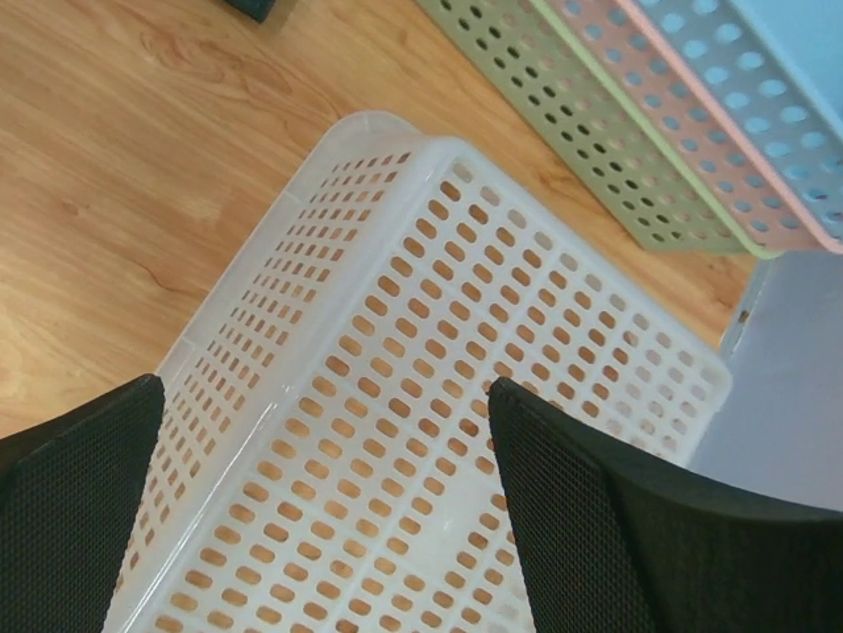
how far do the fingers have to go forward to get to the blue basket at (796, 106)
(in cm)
12.7cm
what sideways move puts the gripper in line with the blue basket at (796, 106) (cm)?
18.5cm right
